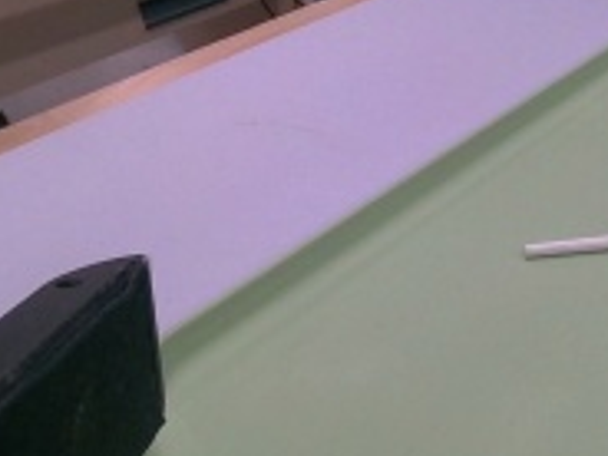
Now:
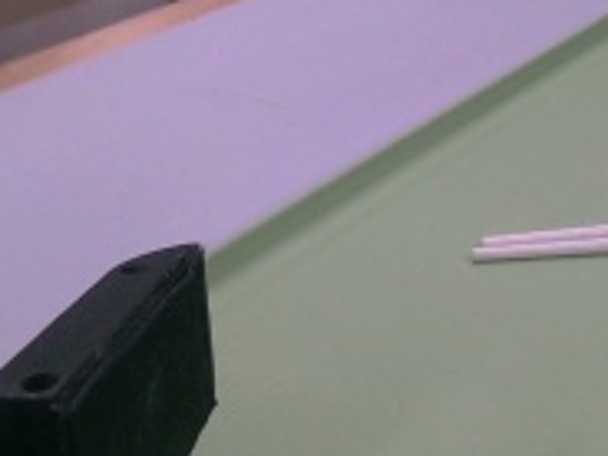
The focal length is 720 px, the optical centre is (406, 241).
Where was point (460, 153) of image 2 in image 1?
[503, 167]
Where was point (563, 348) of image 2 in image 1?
out of view
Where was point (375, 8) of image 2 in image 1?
[401, 39]
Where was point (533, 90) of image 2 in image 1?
[567, 106]
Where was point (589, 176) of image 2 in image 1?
out of view
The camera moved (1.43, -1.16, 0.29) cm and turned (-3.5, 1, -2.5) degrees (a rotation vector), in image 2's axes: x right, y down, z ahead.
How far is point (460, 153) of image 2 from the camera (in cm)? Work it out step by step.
Match in image 1: (503, 167)
Lens distortion: small
Without the rotation = (503, 167) rotated by (3.5, -1, 2.5) degrees = (495, 127)
Shift in x = 495 - 460 = 35 px
Pixels from centre = 495 - 406 = 89 px
Depth = (focal length * move right - pixels from centre * move ahead) / shift = (720 * 1.43 - 89 * 0.29) / 35 = (1029.6 - 25.81) / 35 = 1003.79 / 35 = 28.7 cm
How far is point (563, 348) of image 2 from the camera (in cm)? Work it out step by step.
Match in image 1: out of view, so can't triangulate
Estimated depth: about 20.7 cm
